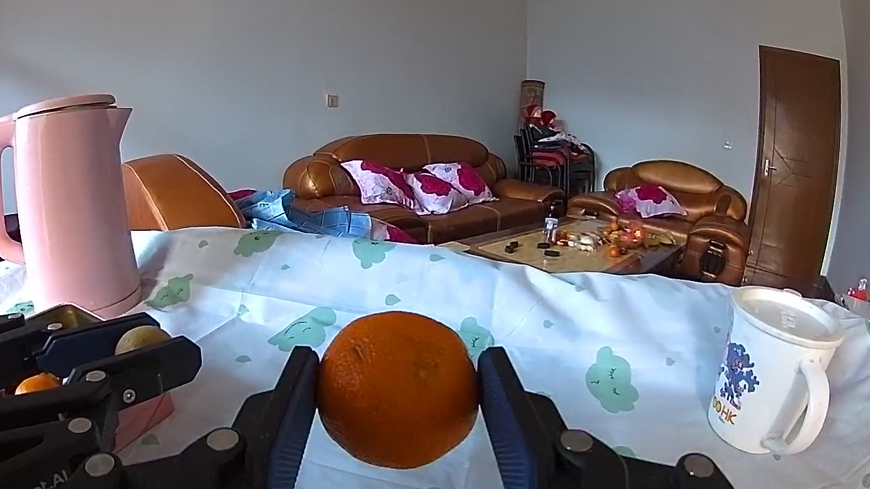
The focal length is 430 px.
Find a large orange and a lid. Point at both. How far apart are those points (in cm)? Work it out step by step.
Large orange: pixel (396, 388), depth ≈ 10.3 cm
Lid: pixel (78, 101), depth ≈ 30.8 cm
Offset across the image ≈ 34.9 cm
Depth offset = 30.8 - 10.3 = 20.5 cm
Straight-line distance = √(offset across the image² + depth offset²) = √(34.9² + 20.5²) = 40.5 cm
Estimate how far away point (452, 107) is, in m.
3.718
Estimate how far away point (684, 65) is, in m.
3.105
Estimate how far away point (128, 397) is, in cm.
11.5
